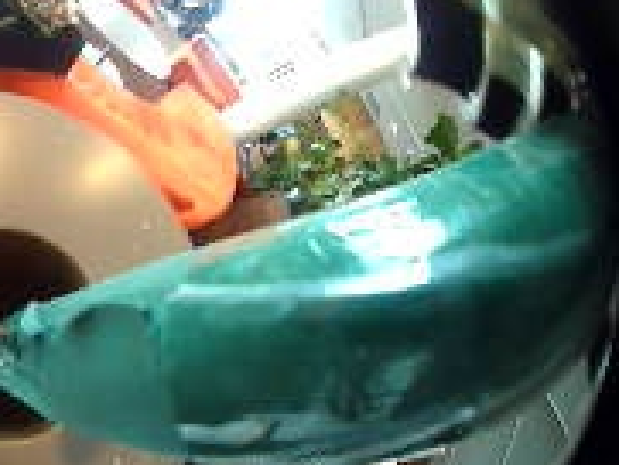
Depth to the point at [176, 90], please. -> 2.22 meters
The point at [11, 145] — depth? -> 0.21 meters
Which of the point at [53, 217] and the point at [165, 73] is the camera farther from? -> the point at [165, 73]
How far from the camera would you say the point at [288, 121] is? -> 3.32 meters
